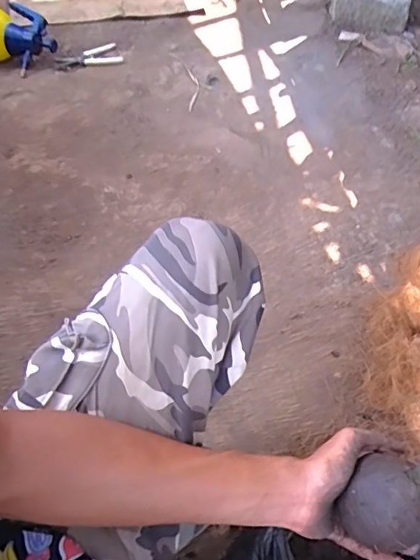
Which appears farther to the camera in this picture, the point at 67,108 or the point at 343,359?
the point at 67,108

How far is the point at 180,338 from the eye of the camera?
40.4cm

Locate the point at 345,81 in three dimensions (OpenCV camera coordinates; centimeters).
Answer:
(34.0, -49.8, 114.3)

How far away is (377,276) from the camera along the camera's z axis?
0.818 meters

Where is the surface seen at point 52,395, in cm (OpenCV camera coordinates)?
(-13.5, 9.9, 39.9)

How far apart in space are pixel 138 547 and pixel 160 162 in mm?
763

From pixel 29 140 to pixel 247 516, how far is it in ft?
3.053

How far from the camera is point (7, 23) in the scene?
1.129 metres

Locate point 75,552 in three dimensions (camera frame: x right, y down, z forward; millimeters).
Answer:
(-108, 219, 375)

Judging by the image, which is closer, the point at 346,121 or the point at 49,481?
the point at 49,481

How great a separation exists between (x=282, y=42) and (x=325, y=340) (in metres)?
0.892

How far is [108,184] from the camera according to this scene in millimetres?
954

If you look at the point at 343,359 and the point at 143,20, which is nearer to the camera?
the point at 343,359

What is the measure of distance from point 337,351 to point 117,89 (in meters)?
0.821

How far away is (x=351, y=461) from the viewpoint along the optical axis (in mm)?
408

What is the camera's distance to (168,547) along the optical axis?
1.388 ft

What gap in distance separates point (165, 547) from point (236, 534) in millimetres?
215

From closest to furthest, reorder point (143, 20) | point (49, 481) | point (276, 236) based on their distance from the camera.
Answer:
point (49, 481) → point (276, 236) → point (143, 20)

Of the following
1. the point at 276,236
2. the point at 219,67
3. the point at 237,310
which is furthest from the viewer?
the point at 219,67

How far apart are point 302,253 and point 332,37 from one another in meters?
0.748

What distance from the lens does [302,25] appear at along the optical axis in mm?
1272

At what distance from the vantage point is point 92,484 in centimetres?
34.6

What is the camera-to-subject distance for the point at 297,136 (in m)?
1.035
